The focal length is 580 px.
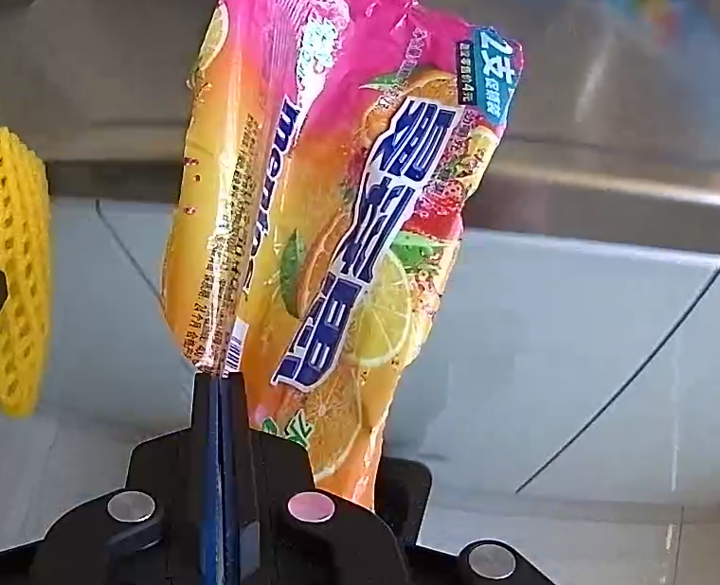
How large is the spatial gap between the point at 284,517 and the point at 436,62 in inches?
4.57

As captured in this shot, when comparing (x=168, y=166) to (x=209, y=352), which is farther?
(x=168, y=166)

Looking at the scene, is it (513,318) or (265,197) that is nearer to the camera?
(265,197)

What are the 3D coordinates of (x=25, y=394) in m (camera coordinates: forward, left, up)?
(0.159, 0.103, -0.034)

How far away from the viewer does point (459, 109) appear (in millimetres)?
140

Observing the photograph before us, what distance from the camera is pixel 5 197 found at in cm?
16.0

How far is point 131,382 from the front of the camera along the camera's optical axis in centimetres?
68.1

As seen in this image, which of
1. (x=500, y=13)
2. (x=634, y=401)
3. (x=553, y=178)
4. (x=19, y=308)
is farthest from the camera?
(x=634, y=401)

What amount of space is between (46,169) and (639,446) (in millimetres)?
596

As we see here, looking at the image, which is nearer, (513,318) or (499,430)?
(513,318)

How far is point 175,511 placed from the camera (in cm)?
8.1

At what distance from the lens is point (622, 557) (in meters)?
0.837

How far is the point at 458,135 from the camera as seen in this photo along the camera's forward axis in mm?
139

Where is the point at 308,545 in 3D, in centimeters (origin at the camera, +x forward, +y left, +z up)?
(7.7, 0.6, -3.6)

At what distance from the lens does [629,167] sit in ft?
0.713

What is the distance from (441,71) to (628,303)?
0.234 meters

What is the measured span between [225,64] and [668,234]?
19.7 centimetres

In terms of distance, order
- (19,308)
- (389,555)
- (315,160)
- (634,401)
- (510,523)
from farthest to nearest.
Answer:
(510,523), (634,401), (19,308), (315,160), (389,555)

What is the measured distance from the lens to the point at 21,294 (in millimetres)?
160

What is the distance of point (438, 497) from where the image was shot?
908 millimetres

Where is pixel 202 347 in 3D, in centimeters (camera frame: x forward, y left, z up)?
(11.7, 3.2, -1.2)

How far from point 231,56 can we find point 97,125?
17.1 cm

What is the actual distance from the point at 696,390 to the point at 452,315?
9.35 inches
